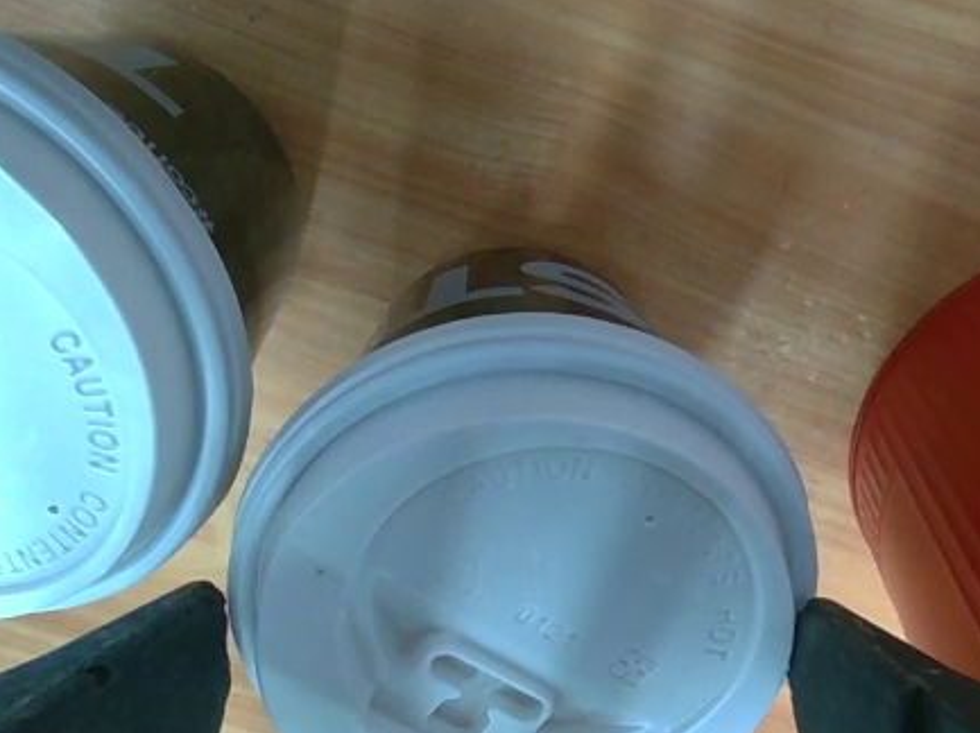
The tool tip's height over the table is 9.6 centimetres.
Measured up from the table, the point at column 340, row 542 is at 10.9 centimetres.
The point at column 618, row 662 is 10.8 centimetres above the table.
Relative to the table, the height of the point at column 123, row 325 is 10.4 centimetres.
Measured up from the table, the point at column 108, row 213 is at 10.0 centimetres.
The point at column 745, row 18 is 0.0 centimetres above the table.
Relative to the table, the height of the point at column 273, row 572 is 10.9 centimetres.
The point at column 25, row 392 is 10.3 centimetres above the table.
